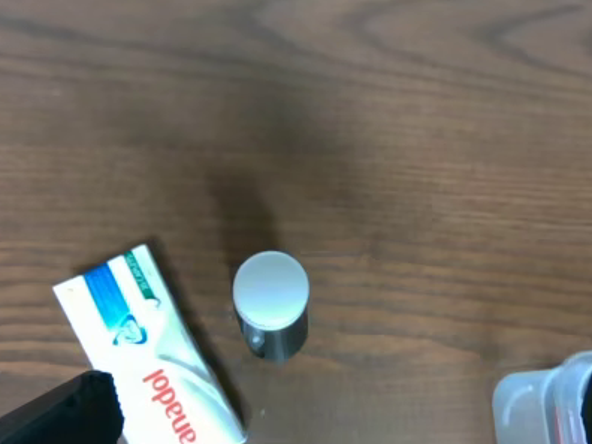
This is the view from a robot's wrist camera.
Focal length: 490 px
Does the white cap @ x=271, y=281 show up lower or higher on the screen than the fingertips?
In the picture, the white cap @ x=271, y=281 appears higher than the fingertips.

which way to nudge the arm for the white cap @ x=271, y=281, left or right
I'm going with left.

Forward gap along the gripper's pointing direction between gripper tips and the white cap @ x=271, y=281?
Close to 87 millimetres.

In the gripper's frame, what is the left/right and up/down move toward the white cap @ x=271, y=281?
Shift 26 millimetres left and 31 millimetres down.

